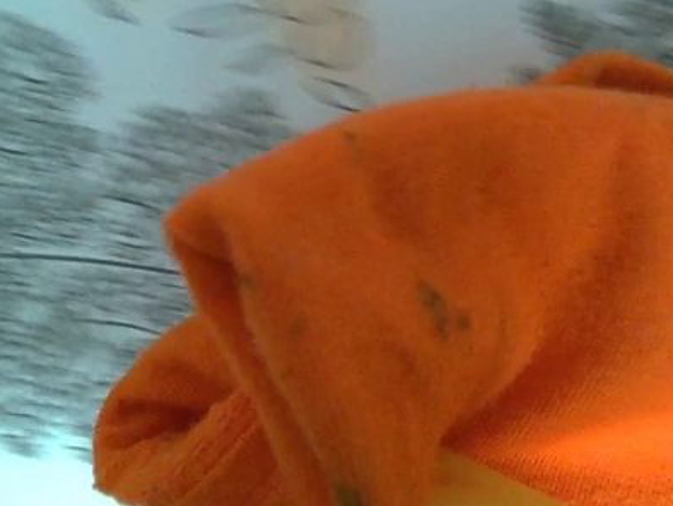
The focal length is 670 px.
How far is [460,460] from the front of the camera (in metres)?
0.08

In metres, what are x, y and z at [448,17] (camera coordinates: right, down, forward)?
(0.015, -0.031, 0.085)

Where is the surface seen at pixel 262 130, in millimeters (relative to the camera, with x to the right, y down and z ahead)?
(-10, -17, 91)

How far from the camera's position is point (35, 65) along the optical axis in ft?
0.30

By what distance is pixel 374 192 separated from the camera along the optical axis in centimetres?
7.1

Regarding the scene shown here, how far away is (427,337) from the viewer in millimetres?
69

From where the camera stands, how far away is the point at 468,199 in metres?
0.07

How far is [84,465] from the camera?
107 millimetres

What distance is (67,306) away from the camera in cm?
10.0

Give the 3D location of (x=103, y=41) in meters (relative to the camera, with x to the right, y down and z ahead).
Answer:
(-0.032, -0.029, 0.090)

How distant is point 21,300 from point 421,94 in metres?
0.07

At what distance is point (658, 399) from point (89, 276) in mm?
80

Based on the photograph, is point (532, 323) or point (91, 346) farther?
point (91, 346)

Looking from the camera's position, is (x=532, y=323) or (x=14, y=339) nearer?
(x=532, y=323)

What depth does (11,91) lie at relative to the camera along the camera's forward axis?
0.09m

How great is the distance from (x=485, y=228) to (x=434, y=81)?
0.078 feet

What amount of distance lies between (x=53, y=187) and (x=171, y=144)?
0.02 metres

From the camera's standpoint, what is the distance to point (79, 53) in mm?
91

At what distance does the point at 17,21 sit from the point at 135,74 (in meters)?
0.02

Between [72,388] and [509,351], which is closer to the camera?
[509,351]
